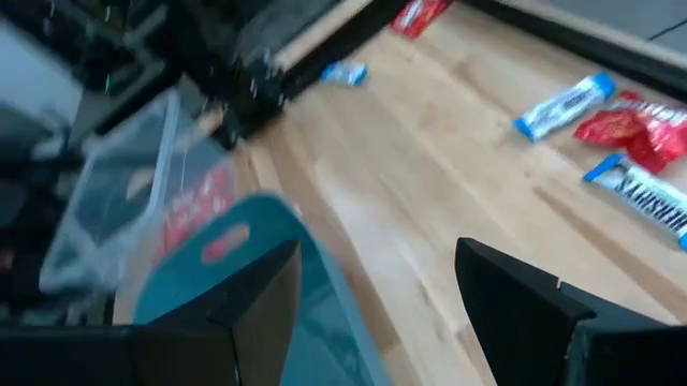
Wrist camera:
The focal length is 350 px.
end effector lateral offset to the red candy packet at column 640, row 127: right by 23 centimeters
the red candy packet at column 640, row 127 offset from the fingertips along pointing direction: 19 centimeters
